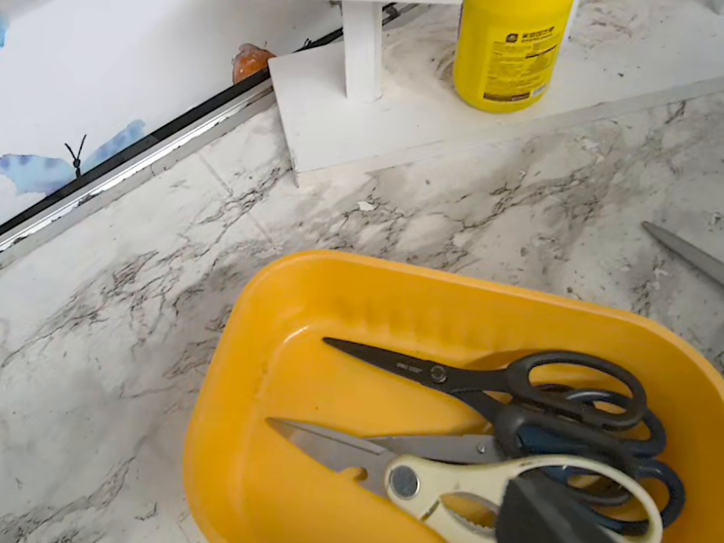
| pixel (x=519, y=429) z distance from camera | 13 in. |
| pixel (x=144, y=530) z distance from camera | 13 in. |
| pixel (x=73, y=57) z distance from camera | 16 in. |
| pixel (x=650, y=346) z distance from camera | 13 in. |
